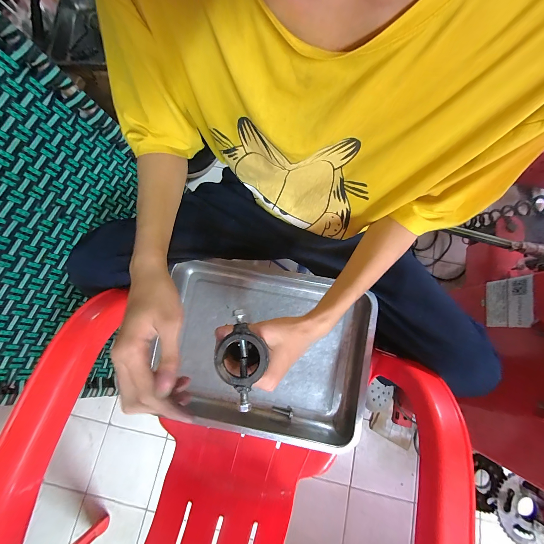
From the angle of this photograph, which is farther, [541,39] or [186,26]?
[186,26]

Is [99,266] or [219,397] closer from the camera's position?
[99,266]

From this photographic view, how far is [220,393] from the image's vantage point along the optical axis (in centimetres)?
47.1

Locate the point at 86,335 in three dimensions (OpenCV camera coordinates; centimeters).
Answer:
(-24.8, 8.5, 32.9)

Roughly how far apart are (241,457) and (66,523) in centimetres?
77.1

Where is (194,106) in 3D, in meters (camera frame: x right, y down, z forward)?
(-0.100, -0.215, 0.320)

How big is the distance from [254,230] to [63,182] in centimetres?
41.1

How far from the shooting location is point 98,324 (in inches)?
13.47

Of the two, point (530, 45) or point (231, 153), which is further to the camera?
point (231, 153)

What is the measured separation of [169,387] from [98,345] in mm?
198

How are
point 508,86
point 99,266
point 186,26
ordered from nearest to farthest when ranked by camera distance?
point 508,86 → point 186,26 → point 99,266

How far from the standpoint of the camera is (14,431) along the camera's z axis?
28.4 cm

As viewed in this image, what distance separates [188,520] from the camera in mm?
378

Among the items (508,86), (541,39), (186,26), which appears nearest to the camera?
(541,39)

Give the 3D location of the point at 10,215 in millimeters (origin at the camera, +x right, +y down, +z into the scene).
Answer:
(-487, -105, 458)

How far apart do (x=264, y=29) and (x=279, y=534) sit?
63.6 centimetres

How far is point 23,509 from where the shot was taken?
27.2cm

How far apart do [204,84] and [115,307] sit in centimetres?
31.8

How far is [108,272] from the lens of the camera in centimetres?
37.9

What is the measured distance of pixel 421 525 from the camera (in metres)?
0.282

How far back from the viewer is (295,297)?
48.9 cm

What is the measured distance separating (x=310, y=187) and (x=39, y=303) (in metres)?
0.609

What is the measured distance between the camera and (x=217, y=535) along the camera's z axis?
0.373 m
